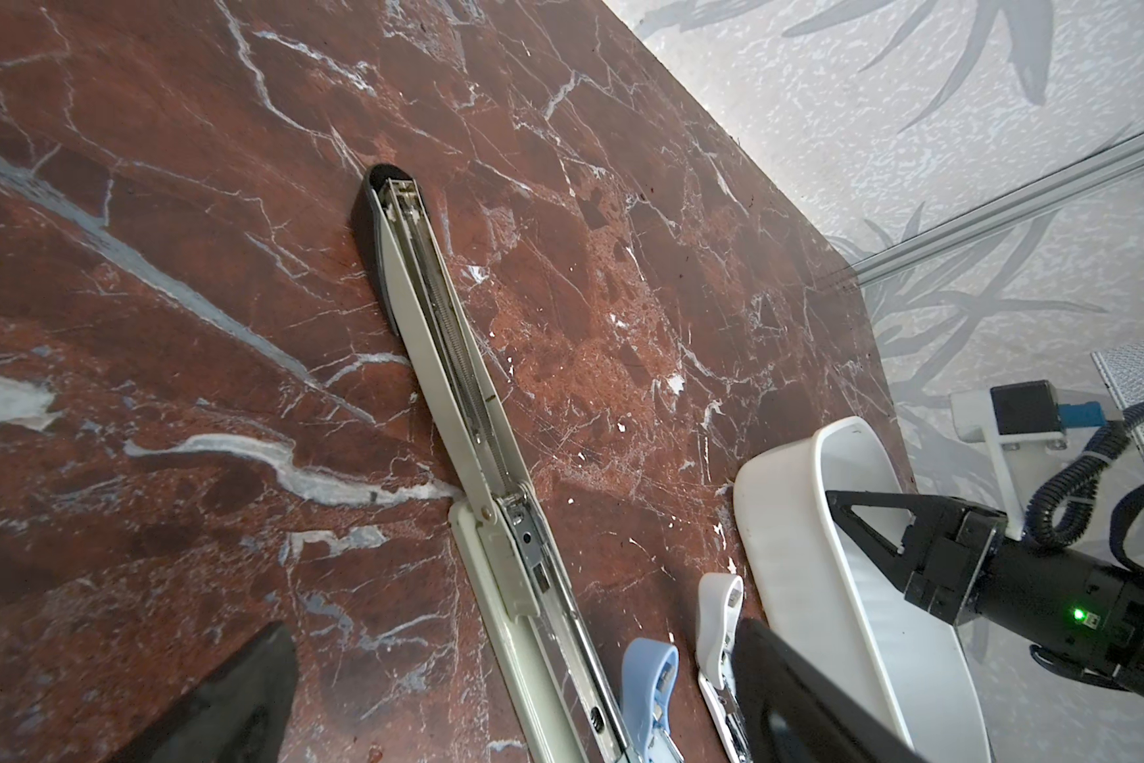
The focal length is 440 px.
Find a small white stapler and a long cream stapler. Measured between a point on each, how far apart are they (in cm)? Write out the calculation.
Small white stapler: pixel (717, 615), depth ≈ 22.6 cm
Long cream stapler: pixel (464, 382), depth ≈ 18.5 cm
Offset in the image plane ≈ 16.7 cm
Depth offset = 22.6 - 18.5 = 4.1 cm
Total distance = √(offset in the image plane² + depth offset²) = √(16.7² + 4.1²) = 17.2 cm
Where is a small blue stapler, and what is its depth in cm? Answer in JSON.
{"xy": [648, 683], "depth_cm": 17.6}
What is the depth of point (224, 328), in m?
0.16
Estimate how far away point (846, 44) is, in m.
0.50
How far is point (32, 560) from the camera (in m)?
0.12
